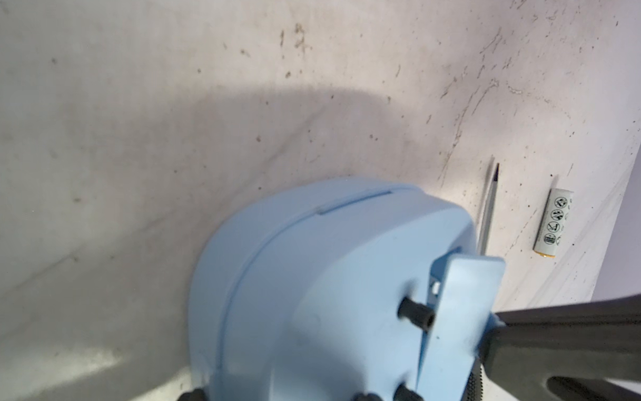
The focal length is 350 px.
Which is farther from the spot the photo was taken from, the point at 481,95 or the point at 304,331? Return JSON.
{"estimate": "point at 481,95"}
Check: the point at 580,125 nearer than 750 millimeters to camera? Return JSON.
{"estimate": true}
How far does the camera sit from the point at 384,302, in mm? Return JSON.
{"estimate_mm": 95}
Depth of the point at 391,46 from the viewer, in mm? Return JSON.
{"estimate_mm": 128}
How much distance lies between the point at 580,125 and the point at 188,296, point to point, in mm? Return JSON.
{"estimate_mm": 325}
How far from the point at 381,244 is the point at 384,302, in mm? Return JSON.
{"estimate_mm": 17}
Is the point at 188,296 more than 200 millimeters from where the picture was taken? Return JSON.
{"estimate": false}
